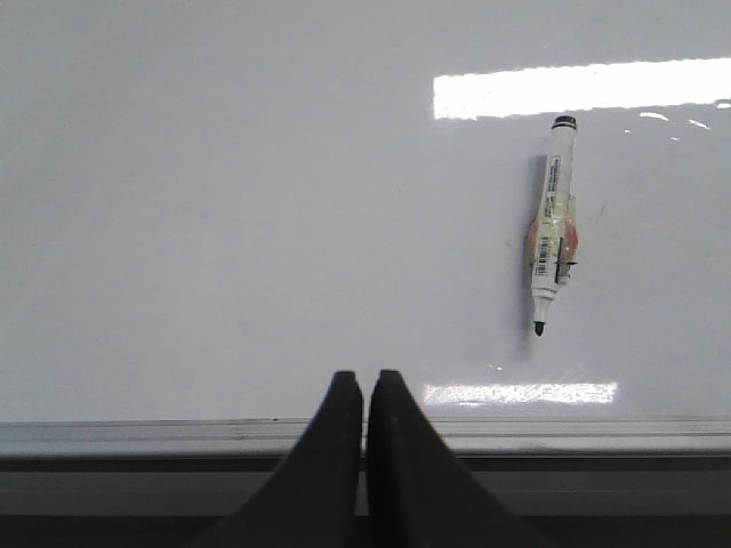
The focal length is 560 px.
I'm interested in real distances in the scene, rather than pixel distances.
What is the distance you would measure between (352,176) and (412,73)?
8.8cm

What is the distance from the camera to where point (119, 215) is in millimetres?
361

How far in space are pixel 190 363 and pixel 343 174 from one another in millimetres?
151

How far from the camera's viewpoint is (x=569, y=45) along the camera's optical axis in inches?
15.56

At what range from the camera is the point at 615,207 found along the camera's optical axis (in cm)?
36.0

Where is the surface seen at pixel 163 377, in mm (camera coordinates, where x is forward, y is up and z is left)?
(331, -74, 118)

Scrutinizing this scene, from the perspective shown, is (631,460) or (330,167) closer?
(631,460)

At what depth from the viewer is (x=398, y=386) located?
0.336 ft

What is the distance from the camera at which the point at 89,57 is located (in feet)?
1.304

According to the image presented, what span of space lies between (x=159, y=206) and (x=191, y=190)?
0.073ft

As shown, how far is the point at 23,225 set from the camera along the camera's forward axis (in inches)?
14.15

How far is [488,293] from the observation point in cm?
34.4

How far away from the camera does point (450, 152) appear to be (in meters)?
0.372

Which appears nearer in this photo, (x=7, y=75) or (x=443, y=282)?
(x=443, y=282)

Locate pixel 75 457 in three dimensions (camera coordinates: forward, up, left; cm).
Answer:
(31.8, -11.5, 16.2)

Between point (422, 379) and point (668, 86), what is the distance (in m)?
0.260

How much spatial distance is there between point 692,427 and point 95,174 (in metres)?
0.395

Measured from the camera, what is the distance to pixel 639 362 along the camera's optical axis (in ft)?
1.093

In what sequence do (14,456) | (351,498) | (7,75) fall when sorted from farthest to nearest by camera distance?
(7,75) → (14,456) → (351,498)

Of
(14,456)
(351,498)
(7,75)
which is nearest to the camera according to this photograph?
(351,498)

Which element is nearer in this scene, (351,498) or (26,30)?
(351,498)

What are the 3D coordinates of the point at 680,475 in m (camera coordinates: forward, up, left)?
(0.326, -0.129, -0.180)

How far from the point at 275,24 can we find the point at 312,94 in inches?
2.48
